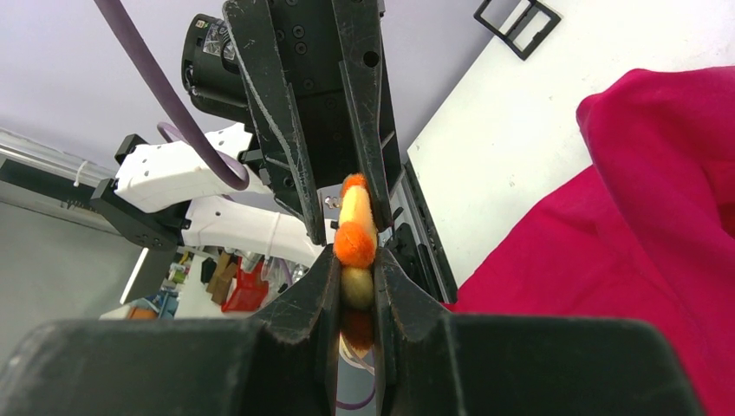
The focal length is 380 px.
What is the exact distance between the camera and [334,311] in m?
0.094

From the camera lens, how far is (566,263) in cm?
37.5

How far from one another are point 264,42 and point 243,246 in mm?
373

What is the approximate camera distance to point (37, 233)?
2.704 m

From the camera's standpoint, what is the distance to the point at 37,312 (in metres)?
2.301

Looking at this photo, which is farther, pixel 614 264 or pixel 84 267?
pixel 84 267

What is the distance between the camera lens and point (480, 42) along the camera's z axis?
0.665m

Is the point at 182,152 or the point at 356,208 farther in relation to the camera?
the point at 182,152

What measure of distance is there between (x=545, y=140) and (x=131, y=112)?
680mm

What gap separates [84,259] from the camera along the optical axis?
8.840 feet

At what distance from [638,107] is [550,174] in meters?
0.199

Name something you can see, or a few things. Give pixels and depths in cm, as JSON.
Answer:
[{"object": "brooch", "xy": [355, 251], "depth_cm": 11.6}]

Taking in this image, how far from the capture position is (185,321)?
0.033m

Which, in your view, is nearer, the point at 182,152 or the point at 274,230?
the point at 182,152

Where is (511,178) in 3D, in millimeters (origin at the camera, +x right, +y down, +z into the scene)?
(191, -38, 487)

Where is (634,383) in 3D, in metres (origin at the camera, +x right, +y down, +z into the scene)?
(0.022, 0.014, 0.030)

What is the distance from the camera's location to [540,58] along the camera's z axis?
1.705ft

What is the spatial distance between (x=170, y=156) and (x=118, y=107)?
1.242 feet
